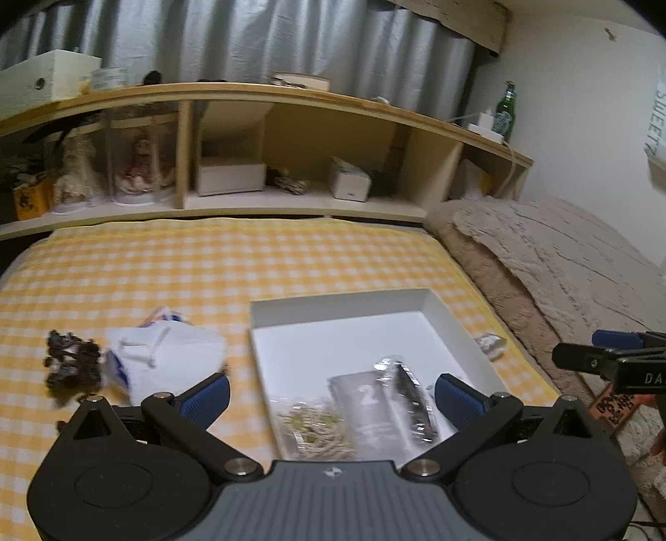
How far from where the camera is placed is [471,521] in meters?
0.043

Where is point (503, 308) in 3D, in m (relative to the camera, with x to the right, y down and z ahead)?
(0.371, 0.010, 0.602)

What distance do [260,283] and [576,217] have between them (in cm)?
74.0

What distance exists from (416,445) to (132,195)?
0.762 metres

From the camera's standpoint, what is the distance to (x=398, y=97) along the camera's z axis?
0.859 m

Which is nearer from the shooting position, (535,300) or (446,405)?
(446,405)

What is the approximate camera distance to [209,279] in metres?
0.497

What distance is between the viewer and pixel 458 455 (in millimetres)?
63

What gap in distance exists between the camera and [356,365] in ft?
1.417

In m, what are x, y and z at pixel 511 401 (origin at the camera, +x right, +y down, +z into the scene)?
(0.056, 0.031, 0.082)

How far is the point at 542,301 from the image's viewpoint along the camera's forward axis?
522 millimetres

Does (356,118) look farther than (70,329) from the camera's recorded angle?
Yes

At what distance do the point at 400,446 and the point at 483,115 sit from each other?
934 millimetres

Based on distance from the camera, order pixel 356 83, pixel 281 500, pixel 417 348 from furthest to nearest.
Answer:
pixel 356 83 > pixel 417 348 > pixel 281 500

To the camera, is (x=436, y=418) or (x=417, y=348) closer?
(x=436, y=418)

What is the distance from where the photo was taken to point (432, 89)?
87.7 centimetres

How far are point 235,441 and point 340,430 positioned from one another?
118mm

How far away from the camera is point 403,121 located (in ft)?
2.079

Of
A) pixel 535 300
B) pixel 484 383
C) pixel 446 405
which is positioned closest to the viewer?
pixel 446 405

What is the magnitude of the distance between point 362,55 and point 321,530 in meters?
1.095

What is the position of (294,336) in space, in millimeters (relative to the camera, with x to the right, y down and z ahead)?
(-55, 47, 451)

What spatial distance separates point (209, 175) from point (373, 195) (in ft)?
1.577

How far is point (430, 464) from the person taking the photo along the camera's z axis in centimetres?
6.1
